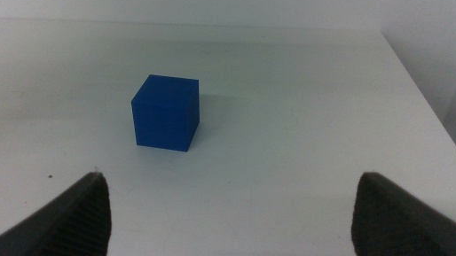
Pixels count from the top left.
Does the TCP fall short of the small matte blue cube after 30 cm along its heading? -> No
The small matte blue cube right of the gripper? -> No
